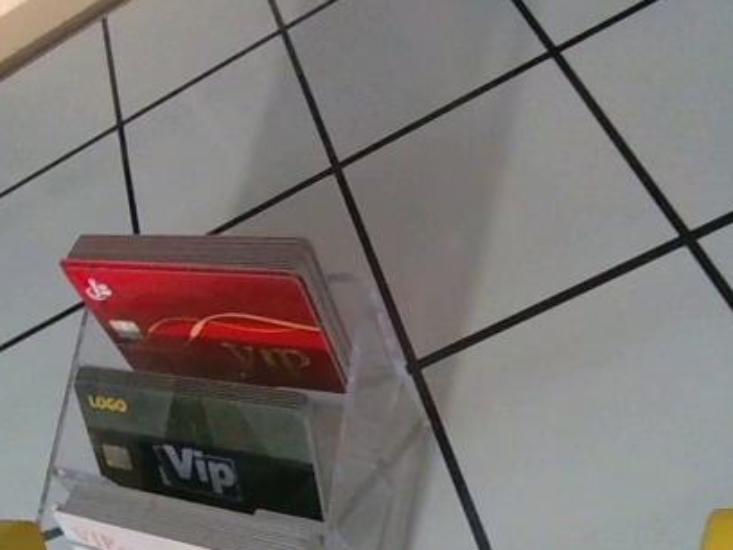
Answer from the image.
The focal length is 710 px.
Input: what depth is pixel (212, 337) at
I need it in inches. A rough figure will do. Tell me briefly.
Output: From the viewpoint of this photo, pixel (212, 337) is 8 in away.
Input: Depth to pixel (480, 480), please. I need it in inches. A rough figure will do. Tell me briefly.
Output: The estimated depth of pixel (480, 480) from the camera is 9 in.
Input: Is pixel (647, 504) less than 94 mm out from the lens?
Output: No
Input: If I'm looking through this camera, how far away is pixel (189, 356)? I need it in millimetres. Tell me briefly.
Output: The distance between the lens and pixel (189, 356) is 226 mm.
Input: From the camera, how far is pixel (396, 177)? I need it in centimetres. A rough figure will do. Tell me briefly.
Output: The estimated depth of pixel (396, 177) from the camera is 29 cm.
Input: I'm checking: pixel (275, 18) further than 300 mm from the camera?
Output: Yes
